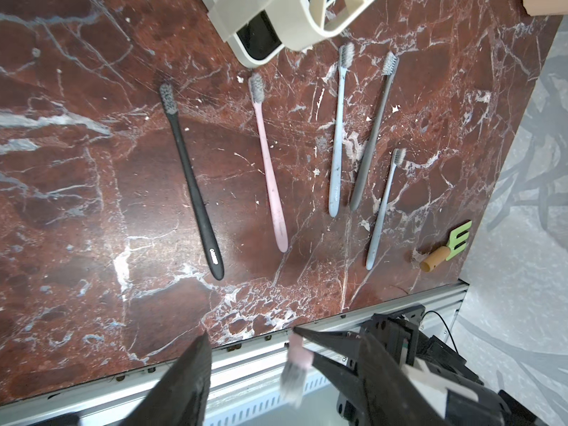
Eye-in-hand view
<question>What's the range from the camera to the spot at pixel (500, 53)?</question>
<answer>40.1 cm</answer>
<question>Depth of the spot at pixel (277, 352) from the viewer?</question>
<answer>35.9 cm</answer>
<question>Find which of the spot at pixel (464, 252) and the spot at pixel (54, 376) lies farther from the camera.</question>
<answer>the spot at pixel (464, 252)</answer>
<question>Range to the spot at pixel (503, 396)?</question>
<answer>23.5 cm</answer>
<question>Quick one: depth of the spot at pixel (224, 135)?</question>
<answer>22.7 cm</answer>
